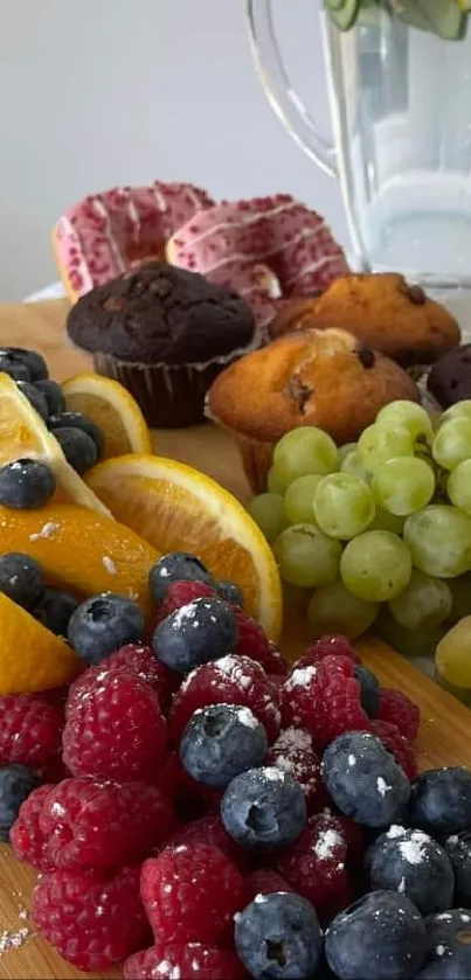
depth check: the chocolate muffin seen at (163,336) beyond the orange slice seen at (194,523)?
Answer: yes
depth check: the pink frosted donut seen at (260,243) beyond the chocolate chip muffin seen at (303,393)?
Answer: yes
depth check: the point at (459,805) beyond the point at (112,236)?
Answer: no
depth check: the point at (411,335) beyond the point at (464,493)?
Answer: yes
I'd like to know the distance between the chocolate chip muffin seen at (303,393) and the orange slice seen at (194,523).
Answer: 0.082 metres
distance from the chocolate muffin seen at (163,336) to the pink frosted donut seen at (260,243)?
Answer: 0.108 metres
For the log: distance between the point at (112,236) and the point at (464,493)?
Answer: 0.302 metres
